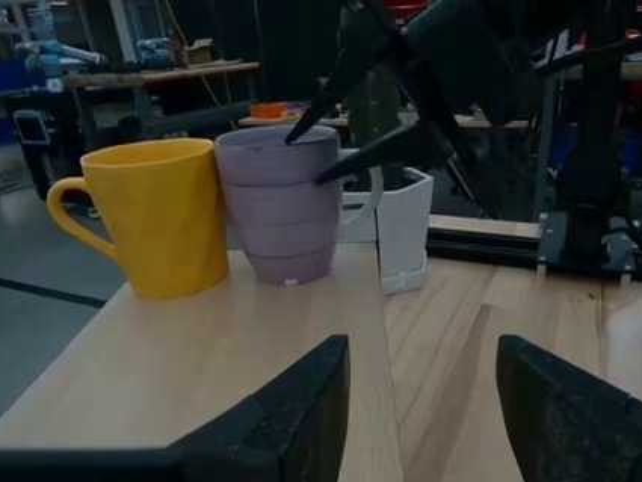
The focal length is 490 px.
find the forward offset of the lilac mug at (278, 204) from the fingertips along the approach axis Approximately 22 cm
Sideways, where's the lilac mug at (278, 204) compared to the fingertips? 8 cm left
